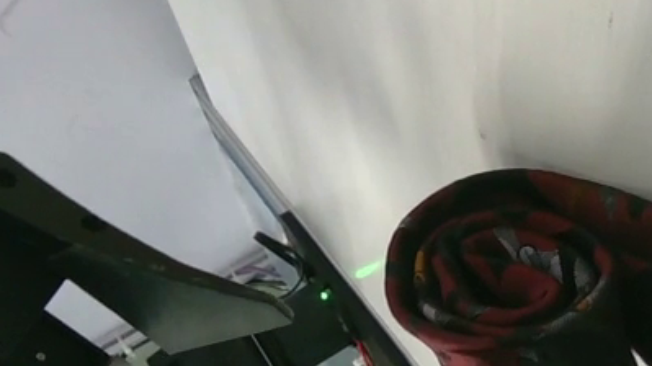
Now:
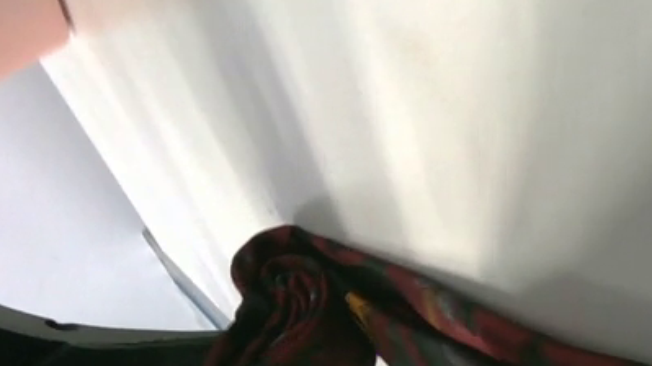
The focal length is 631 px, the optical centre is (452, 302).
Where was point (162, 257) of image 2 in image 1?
[208, 110]
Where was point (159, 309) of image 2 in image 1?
[198, 170]
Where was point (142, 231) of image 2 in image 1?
[192, 76]
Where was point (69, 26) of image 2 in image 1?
out of view
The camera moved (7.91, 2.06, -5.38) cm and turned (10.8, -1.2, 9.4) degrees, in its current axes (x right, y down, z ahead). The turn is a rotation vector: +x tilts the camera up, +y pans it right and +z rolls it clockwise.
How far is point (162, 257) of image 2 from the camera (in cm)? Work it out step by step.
In image 1: (208, 110)
Lens distortion: small
Corrected for the turn = (208, 110) rotated by (-10.8, 1.2, -9.4) degrees = (213, 274)
Parallax in x = 213 − 162 = 51 px
Pixels from centre = 213 − 452 = -239 px
Depth = (focal length × move right − pixels from centre × move ahead) ÷ parallax = (631 × 7.91 − (-239) × (-5.38)) ÷ 51 = (4991.21 − 1285.82) ÷ 51 = 3705.39 ÷ 51 = 72.7 cm
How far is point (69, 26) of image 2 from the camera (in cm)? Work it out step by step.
In image 1: out of view, so can't triangulate
Depth by eye ≈ 34.2 cm
